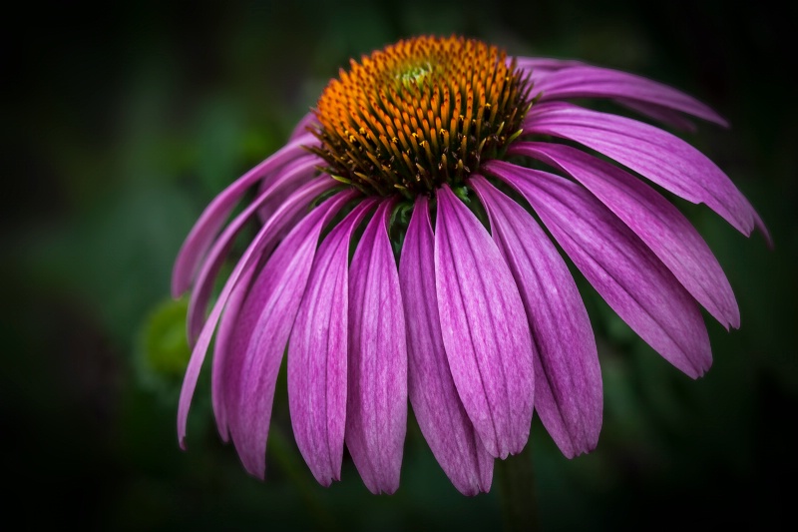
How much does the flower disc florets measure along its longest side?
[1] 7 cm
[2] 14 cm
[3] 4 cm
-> 3
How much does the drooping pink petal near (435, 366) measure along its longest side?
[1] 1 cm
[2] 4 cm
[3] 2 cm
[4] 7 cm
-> 2
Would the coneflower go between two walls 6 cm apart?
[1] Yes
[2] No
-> 2
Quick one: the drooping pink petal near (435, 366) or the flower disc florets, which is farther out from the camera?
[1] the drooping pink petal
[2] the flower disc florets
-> 2
